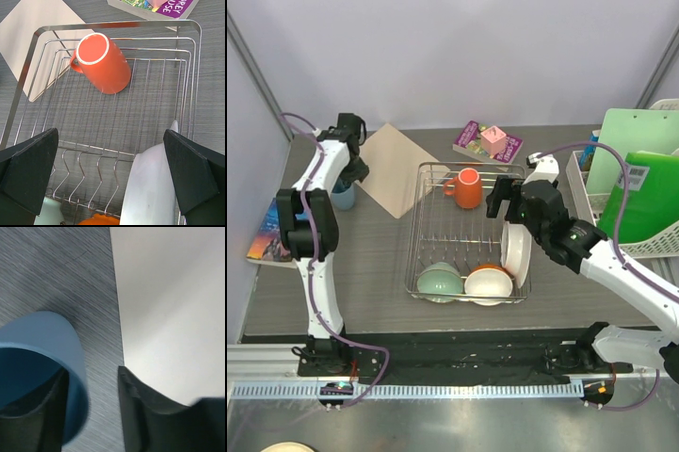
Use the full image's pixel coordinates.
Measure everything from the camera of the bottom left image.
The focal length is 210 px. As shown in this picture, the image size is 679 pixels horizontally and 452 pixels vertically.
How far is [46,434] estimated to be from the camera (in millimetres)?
71

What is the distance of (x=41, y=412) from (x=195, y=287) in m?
0.171

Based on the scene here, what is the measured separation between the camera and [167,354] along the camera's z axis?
0.211m

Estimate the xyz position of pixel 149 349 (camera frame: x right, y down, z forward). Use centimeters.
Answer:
(3.6, 1.0, 20.9)

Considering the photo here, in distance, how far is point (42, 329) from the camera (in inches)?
5.13

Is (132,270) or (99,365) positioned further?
(99,365)

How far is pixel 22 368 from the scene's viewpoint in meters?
0.175

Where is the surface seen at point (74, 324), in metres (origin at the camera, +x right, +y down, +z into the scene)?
(-0.038, -0.015, 0.200)

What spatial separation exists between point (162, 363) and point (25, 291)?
15.3 cm

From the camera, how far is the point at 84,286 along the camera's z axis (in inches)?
7.43

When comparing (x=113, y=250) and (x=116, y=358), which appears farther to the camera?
(x=116, y=358)

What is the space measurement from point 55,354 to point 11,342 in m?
0.023

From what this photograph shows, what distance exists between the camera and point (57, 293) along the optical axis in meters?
0.190

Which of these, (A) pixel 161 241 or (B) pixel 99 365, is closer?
(A) pixel 161 241

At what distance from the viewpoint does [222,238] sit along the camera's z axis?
0.175 meters

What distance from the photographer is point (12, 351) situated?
0.577 feet

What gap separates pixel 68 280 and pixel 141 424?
0.150 metres
